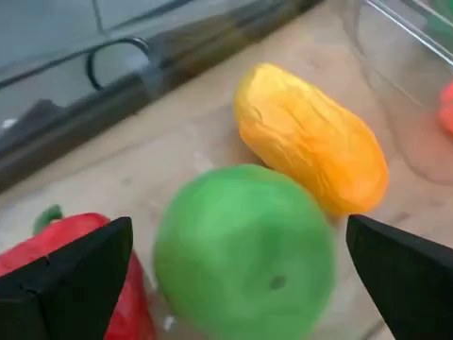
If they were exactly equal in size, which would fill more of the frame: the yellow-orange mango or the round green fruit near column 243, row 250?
The round green fruit
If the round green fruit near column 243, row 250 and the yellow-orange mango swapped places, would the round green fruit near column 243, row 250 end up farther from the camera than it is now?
Yes
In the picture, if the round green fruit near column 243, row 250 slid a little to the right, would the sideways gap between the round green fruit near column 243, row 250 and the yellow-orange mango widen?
No
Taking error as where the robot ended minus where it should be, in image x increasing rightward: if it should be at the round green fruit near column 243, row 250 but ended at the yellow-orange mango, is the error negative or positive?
Positive
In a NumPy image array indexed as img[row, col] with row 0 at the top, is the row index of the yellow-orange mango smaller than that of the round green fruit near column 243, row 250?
Yes
